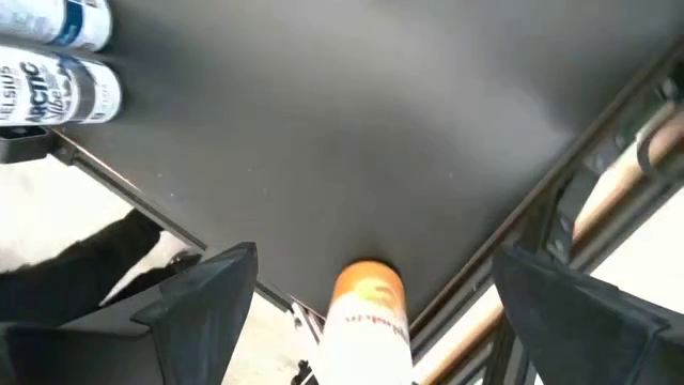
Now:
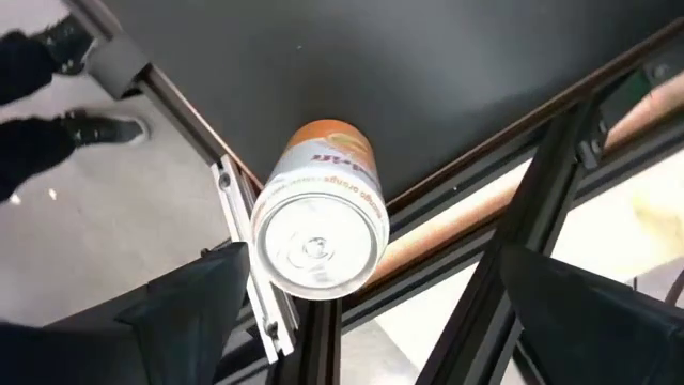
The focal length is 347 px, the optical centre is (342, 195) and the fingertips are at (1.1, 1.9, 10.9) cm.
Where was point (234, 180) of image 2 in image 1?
[304, 320]
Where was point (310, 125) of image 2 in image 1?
[348, 271]
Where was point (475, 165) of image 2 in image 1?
[487, 260]
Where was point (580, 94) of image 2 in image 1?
[543, 194]
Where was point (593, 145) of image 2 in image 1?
[558, 245]
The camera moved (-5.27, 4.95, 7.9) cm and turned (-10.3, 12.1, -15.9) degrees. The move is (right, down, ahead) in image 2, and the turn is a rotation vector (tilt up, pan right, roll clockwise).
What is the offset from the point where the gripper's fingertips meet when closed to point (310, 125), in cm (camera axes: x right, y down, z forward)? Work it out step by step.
Match in image 1: (348, 271)
Lens distortion: small
Without the rotation = (348, 271) rotated by (10.3, -12.1, 15.9) degrees = (263, 198)
Parallax in y = 198 - 125 = 73 px
Pixels from centre = 198 - 195 = 3 px
Depth = (focal length · move down - pixels from centre · move ahead) / parallax = (347 · 4.95 - 3 · 7.9) / 73 = (1717.65 - 23.7) / 73 = 1693.95 / 73 = 23.2 cm
Right of the camera = (x - centre x) · depth / focal length = (310 - 342) · 23.2 / 347 = -2.1 cm
Down from the camera = (y - centre y) · depth / focal length = (125 - 195) · 23.2 / 347 = -4.7 cm
Offset = (right, down, depth) - fingertips = (-2.1, -4.7, 23.2) - (1.1, 1.9, 10.9) = (-3.2, -6.6, 12.3) cm
Would closing now pinch that exact spot? no
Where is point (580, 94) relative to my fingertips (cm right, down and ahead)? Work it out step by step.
Match in image 1: (543, 194)
Lens distortion: small
Without the rotation = (543, 194) rotated by (10.3, -12.1, 15.9) degrees = (457, 176)
Parallax in x = 457 - 580 = -123 px
Pixels from centre = 457 - 342 = 115 px
Depth = (focal length · move right - pixels from centre · move ahead) / parallax = (347 · (-5.27) - 115 · 7.9) / (-123) = (-1828.69 - 908.5) / (-123) = -2737.19 / (-123) = 22.3 cm
Right of the camera ≈ 15.5 cm
Down from the camera ≈ -6.5 cm
Offset = (right, down, depth) - fingertips = (15.5, -6.5, 22.3) - (1.1, 1.9, 10.9) = (14.4, -8.4, 11.4) cm
Would closing now pinch that exact spot? no
